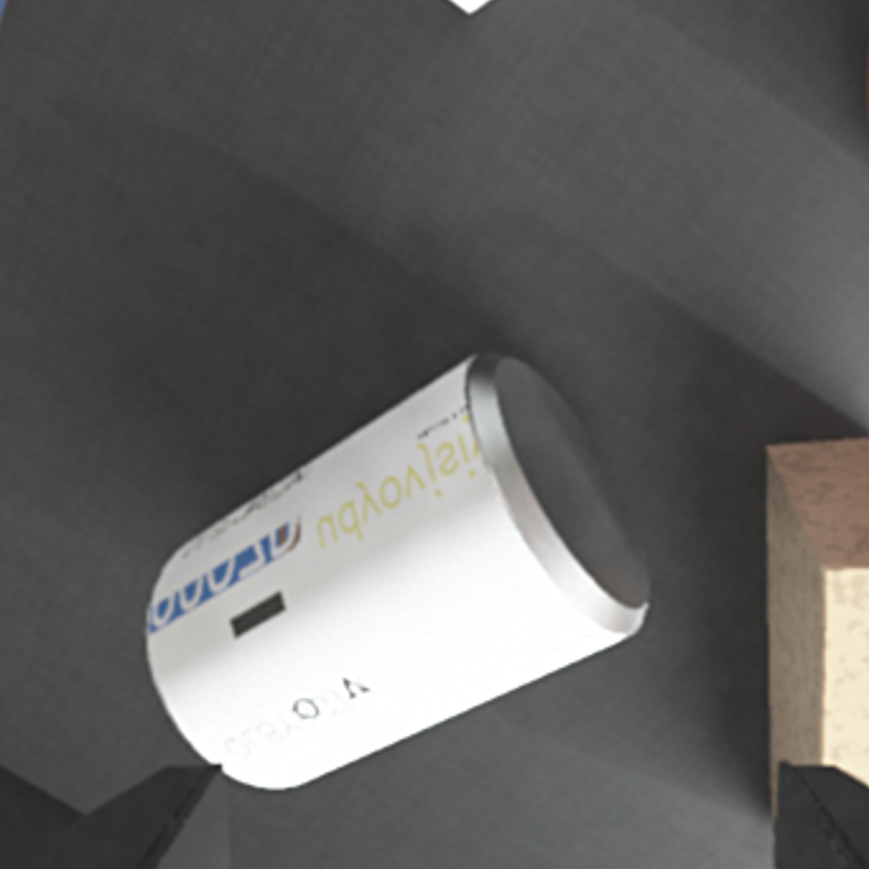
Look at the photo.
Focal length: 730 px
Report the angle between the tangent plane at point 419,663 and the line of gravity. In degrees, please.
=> about 81 degrees
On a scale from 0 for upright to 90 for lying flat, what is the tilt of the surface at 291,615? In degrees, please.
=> about 63 degrees
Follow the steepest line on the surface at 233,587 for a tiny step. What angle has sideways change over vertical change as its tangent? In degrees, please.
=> about 43 degrees
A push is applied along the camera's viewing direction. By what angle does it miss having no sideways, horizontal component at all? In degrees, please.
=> about 27 degrees
